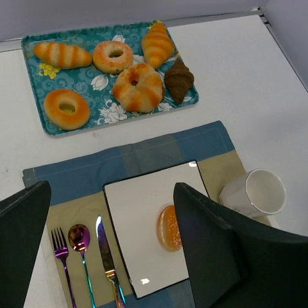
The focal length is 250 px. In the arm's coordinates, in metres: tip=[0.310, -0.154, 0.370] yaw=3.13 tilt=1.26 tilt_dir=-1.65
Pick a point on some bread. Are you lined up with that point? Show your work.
Bread: at (168, 227)
Where the gripper would land if it went straight down: (84, 232)
Gap right in the picture ≈ 0.153 m
Gap up in the picture ≈ 0.010 m
Picture right, in the arm's axes = (cos(yaw), sin(yaw)) = (cos(3.13), sin(3.13)) = (-1.000, 0.012)
Picture up, in the arm's axes = (-sin(yaw), cos(yaw)) = (-0.012, -1.000)
Move = gap right * picture right + gap up * picture up = 0.153 * (-1.000, 0.012) + 0.010 * (-0.012, -1.000) = (-0.153, -0.008) m
Goal = tip + move = (0.310, -0.154) + (-0.153, -0.008) = (0.157, -0.162) m
Length of the move = sqrt((-0.153)^2 + (-0.008)^2) = 0.153 m
Lined up (within 0.02 m)? 0.153 >= 0.02, so no
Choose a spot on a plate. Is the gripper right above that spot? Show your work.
Plate: at (136, 212)
Where the gripper would land if it went straight down: (84, 232)
Gap right in the picture ≈ 0.100 m
Gap up in the picture ≈ 0.039 m
Picture right, in the arm's axes = (cos(yaw), sin(yaw)) = (cos(3.13), sin(3.13)) = (-1.000, 0.012)
Picture up, in the arm's axes = (-sin(yaw), cos(yaw)) = (-0.012, -1.000)
Move = gap right * picture right + gap up * picture up = 0.100 * (-1.000, 0.012) + 0.039 * (-0.012, -1.000) = (-0.100, -0.038) m
Goal = tip + move = (0.310, -0.154) + (-0.100, -0.038) = (0.210, -0.192) m
Length of the move = sqrt((-0.100)^2 + (-0.038)^2) = 0.107 m
Lined up (within 0.02 m)? 0.107 >= 0.02, so no
